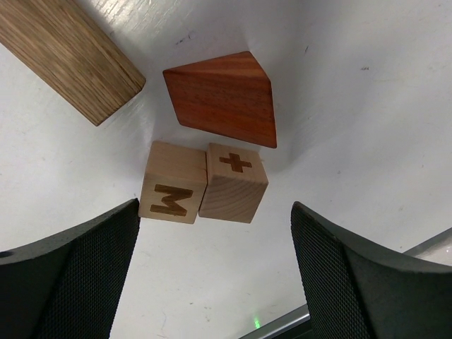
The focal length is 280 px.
> If the reddish-brown wedge block at <224, 99> and the oak bar exchange spots in this image, where does the reddish-brown wedge block at <224, 99> sit relative to the oak bar, left or right?
Left.
> Suppose the reddish-brown wedge block at <224, 99> gets packed so it sits right over the oak bar. In the photo, does the reddish-brown wedge block at <224, 99> move right or left?
Left.
